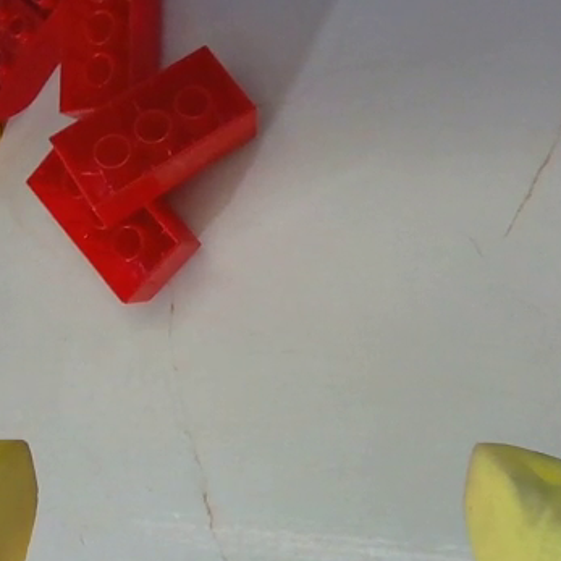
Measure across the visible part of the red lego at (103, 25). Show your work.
Physical span ≈ 3.5 cm
Edge pixels: (68, 25), (160, 25)
Span in pixels = 160 - 68 = 92 px
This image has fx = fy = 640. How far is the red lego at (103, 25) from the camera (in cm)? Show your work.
Depth = focal length · physical span / span in pixels = 640 · 3.5 / 92 = 24.3 cm
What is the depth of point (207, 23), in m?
0.242
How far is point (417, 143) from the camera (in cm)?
21.3
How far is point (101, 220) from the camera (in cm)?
23.2
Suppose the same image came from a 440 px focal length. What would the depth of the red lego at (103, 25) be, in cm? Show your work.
Depth = focal length · physical span / span in pixels = 440 · 3.5 / 92 = 16.7 cm
